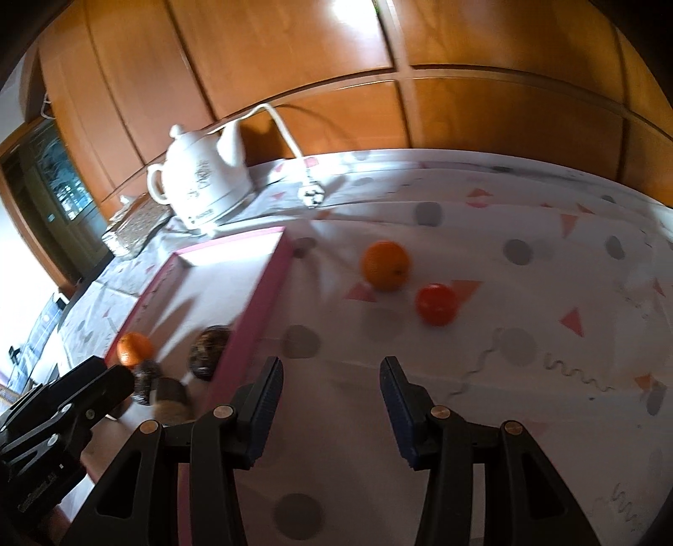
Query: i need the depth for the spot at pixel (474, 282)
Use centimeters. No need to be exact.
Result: 19 cm
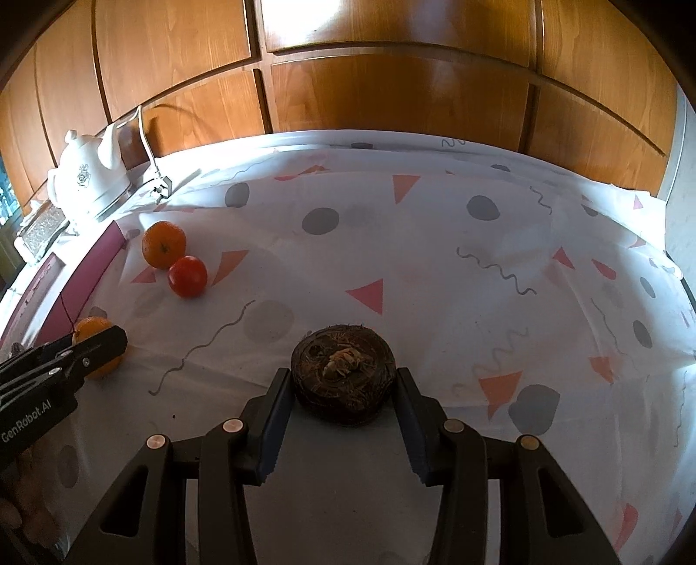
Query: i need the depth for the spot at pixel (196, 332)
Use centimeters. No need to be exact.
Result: 15 cm
